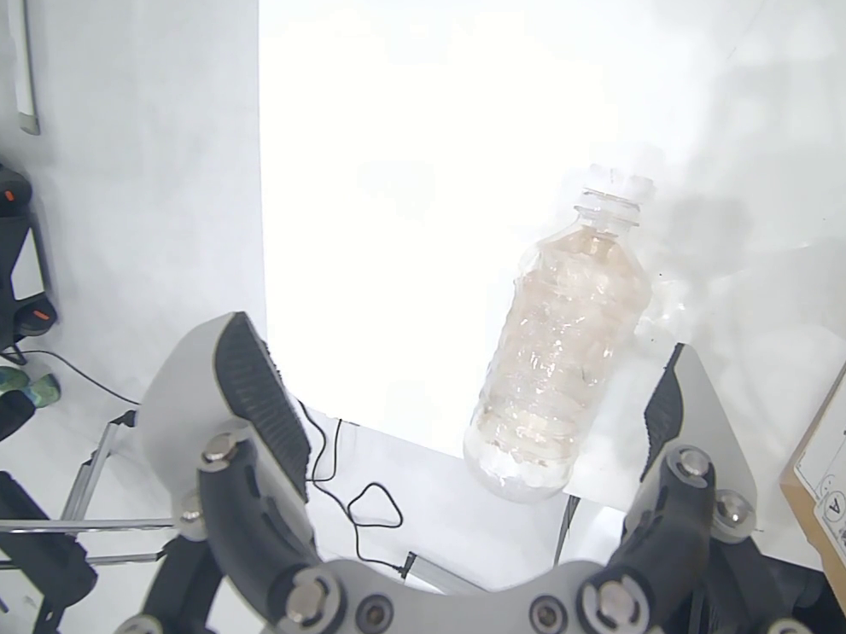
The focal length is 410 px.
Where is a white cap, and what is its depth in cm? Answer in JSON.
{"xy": [610, 182], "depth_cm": 21.8}
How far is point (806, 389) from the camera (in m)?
0.220
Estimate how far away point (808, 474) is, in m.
0.213
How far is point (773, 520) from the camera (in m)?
0.247
